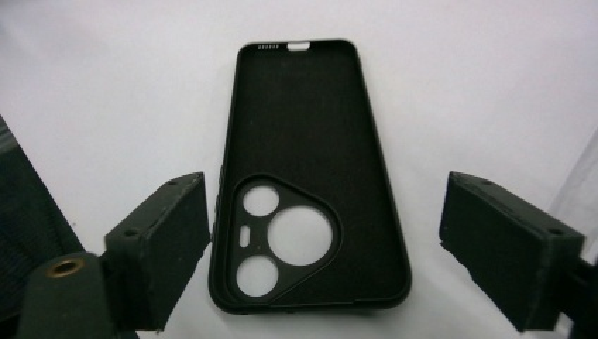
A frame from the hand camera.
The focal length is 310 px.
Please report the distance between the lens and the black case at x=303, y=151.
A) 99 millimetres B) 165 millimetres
B

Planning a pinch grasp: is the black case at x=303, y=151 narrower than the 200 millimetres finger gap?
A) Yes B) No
A

